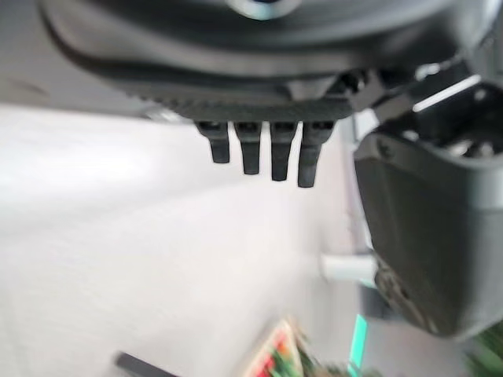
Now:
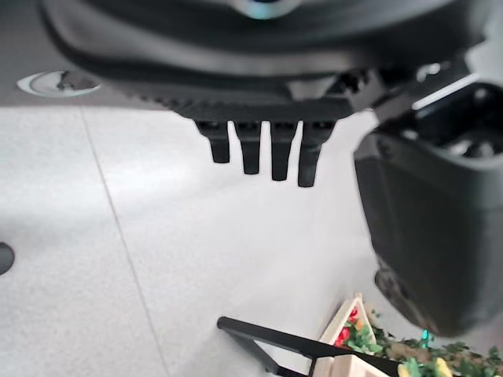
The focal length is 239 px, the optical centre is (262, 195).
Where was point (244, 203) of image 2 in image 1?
[170, 223]
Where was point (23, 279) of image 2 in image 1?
out of view
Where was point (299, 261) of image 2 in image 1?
[228, 285]
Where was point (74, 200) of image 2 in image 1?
out of view
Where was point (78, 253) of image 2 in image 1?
out of view
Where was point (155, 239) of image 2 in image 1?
[40, 265]
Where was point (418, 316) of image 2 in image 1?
on the gripper
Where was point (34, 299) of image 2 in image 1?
out of view
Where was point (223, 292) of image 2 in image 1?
[127, 324]
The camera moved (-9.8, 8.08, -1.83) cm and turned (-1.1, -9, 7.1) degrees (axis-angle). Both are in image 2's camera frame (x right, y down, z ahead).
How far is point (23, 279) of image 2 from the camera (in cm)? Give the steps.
Same point in image 1: out of view, so can't triangulate
Depth ~ 40.1 cm
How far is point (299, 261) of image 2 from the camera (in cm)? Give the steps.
Same point in image 1: (228, 285)
Lens distortion: small
Without the rotation = (228, 285) rotated by (1.1, 9, -7.1) degrees = (277, 280)
Parallax in x = 277 - 299 = -22 px
Pixels from centre = 277 - 262 = 15 px
Depth = (focal length * move right - pixels from centre * move ahead) / parallax = (239 * (-9.8) - 15 * (-1.83)) / (-22) = (-2342.2 - (-27.45)) / (-22) = -2314.75 / (-22) = 105.2 cm
